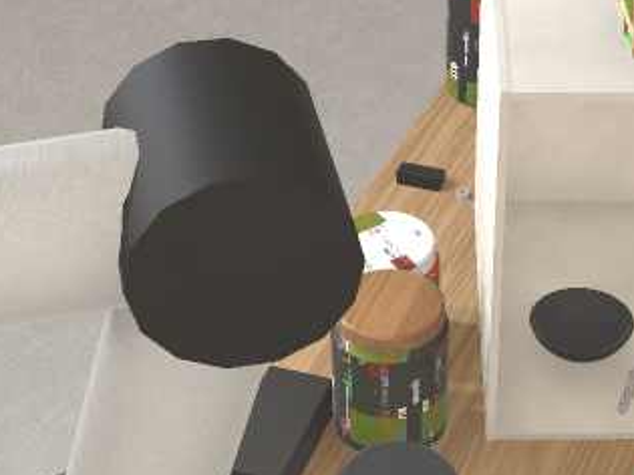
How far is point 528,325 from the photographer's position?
1.263 metres

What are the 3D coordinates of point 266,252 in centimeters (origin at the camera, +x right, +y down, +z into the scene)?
(-2.0, 0.6, 68.3)

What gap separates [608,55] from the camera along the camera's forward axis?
1027mm

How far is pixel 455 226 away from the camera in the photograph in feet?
4.511

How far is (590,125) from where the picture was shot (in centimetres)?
134.0

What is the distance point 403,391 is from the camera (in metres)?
1.117

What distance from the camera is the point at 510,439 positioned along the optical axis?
46.22 inches

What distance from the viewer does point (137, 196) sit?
26.95 inches

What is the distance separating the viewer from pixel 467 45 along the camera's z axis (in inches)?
57.97

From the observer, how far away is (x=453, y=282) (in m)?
1.317

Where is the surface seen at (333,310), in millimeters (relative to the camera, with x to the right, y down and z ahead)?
(7, 31, 708)
